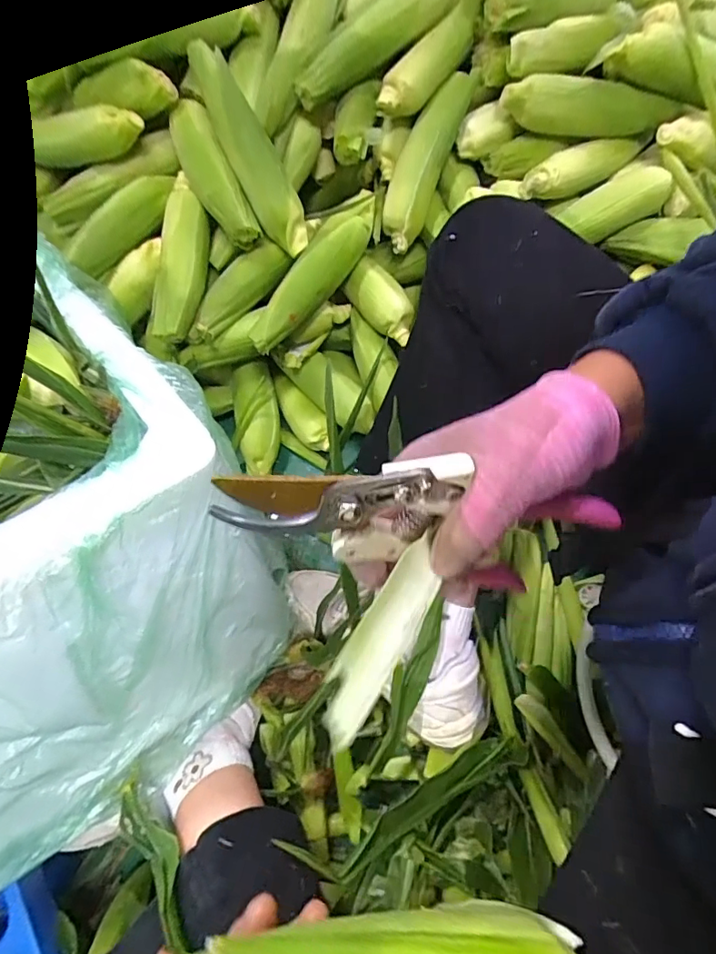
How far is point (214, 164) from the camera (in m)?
0.587
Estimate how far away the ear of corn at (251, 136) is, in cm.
58.2
